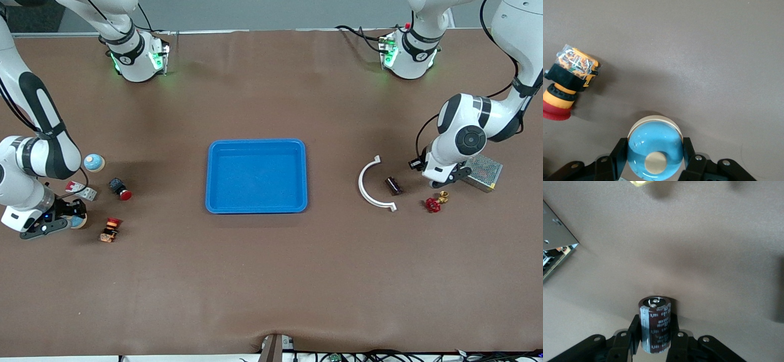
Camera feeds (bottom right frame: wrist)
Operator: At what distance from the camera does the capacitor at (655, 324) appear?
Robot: 12.7 cm
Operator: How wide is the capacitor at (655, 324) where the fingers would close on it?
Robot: 2.7 cm
